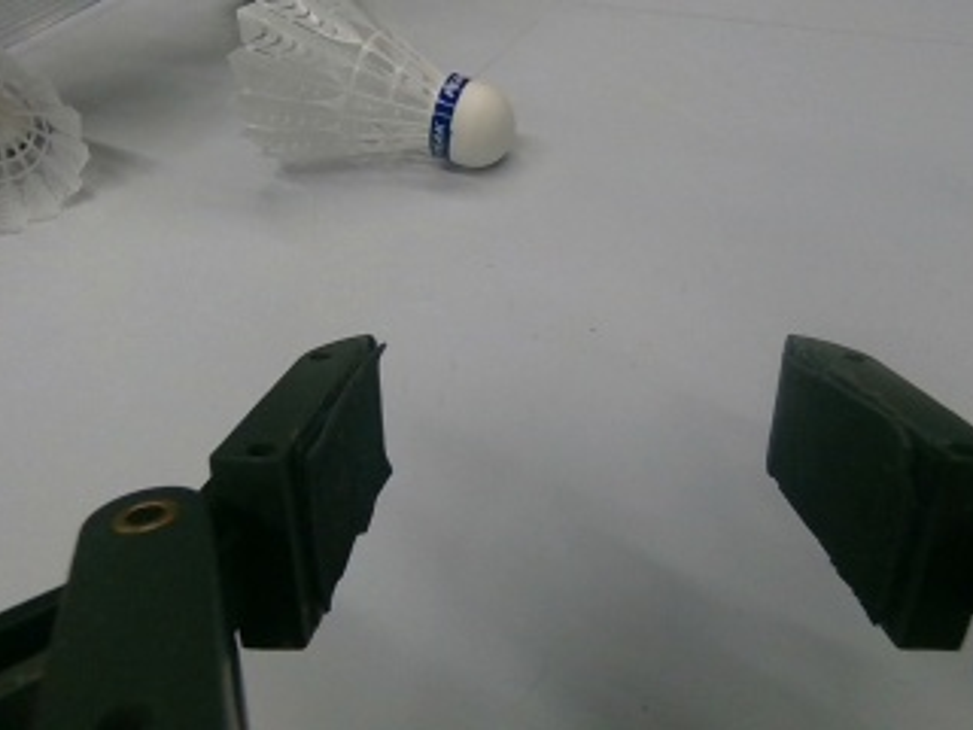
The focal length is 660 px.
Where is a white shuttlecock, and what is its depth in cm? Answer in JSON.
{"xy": [345, 98], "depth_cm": 19.5}
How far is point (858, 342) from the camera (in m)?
0.155
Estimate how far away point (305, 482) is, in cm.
6.9
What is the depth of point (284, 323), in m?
0.179
